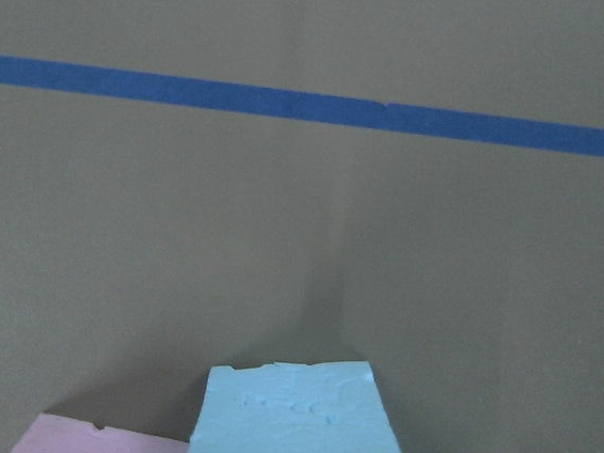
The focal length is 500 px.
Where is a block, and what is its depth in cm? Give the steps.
Location: (277, 407)
Endpoints: (203, 407), (382, 407)
Span in the image = 382 - 203 = 179 px
True span ~ 5.9 cm
Distance = focal length * true span / span in the image = 500 * 5.9 / 179 = 16.5 cm
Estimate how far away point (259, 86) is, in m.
0.179
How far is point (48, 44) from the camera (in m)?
0.177
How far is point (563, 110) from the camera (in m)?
0.179
